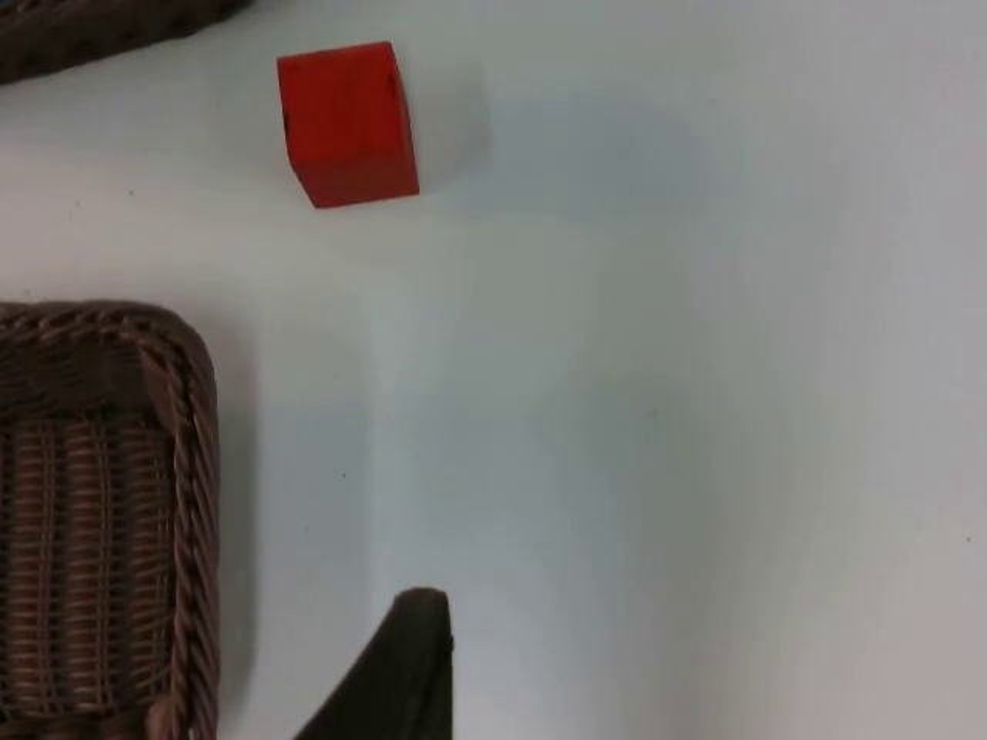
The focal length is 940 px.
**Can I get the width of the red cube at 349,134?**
around 2.0 inches

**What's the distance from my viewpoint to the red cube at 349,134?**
around 15.6 inches

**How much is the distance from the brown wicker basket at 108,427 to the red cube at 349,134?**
around 6.4 inches

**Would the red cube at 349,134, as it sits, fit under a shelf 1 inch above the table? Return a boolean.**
false

